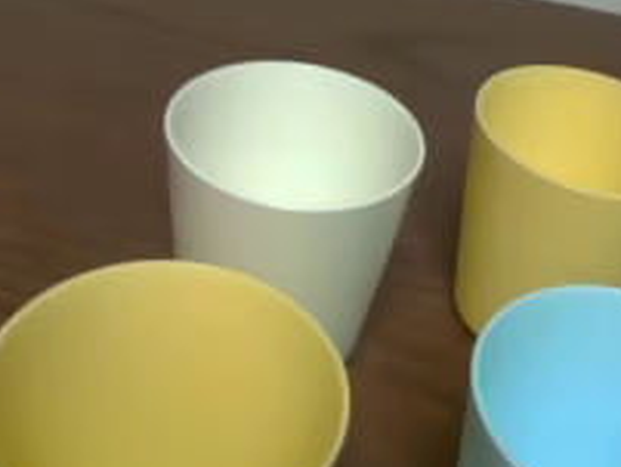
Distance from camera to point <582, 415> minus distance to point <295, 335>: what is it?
0.037 m

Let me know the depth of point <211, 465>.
0.270 m

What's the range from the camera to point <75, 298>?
0.237 m

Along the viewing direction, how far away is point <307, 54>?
0.501 m

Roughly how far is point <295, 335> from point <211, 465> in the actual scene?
0.053 m

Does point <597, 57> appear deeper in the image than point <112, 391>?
yep

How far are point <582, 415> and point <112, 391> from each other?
0.124 m

